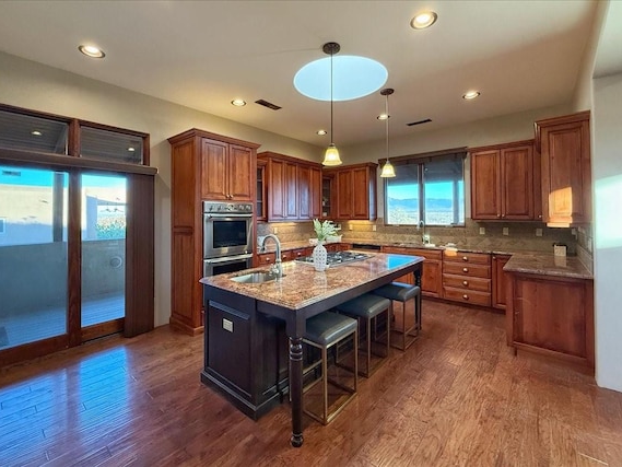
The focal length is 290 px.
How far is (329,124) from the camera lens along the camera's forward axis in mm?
4920

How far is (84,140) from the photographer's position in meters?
3.25

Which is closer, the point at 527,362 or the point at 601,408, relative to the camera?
the point at 601,408

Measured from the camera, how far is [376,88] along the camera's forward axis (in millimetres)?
3509

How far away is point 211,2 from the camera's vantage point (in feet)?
6.89

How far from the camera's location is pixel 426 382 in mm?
2495

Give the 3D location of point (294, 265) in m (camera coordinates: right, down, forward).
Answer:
(-0.18, 0.34, 3.13)

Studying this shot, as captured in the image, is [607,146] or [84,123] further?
[84,123]

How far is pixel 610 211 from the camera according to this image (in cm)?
237

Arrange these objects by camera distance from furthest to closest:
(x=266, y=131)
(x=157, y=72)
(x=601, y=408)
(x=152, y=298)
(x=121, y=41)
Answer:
1. (x=266, y=131)
2. (x=152, y=298)
3. (x=157, y=72)
4. (x=121, y=41)
5. (x=601, y=408)

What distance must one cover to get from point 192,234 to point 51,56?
7.14 feet

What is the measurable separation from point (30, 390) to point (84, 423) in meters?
0.85

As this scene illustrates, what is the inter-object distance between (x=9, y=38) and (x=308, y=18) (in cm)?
264

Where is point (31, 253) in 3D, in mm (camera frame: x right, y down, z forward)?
(-2879, 202, 2937)

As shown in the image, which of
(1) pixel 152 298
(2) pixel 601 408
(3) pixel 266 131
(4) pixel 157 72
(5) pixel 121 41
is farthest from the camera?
(3) pixel 266 131

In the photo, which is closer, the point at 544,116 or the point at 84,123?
the point at 84,123

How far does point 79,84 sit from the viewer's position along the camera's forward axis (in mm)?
3150

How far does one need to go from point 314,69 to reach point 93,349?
395 centimetres

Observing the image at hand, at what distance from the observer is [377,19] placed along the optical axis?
228cm

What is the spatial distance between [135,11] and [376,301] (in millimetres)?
3152

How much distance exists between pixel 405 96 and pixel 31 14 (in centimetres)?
374

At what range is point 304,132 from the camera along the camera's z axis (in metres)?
5.44

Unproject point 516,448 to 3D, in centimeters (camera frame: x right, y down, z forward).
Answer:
(126, 132, 177)
